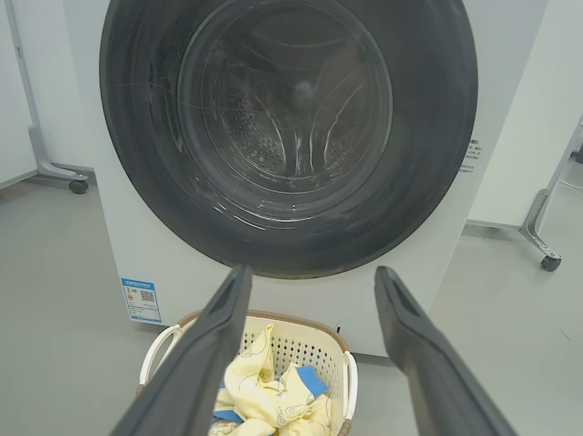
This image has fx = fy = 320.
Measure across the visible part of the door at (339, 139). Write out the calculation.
True size ≈ 47.4 cm
Edges: (112, 139), (468, 139)
Size in the image = 468 - 112 = 356 px
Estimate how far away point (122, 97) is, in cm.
42.1
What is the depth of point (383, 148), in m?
0.452
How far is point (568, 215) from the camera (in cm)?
157.3
